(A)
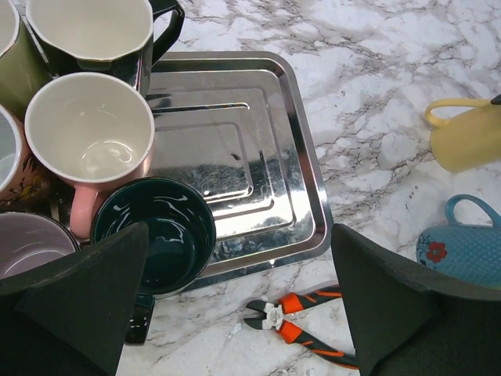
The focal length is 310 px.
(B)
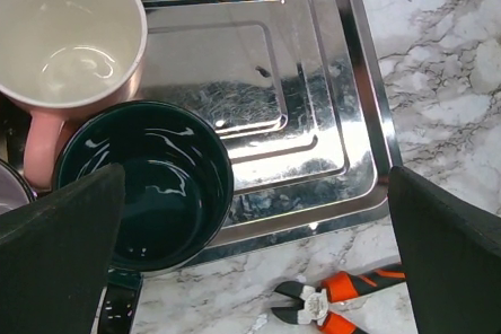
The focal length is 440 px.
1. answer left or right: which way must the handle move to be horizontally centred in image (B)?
left
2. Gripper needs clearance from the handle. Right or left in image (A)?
left
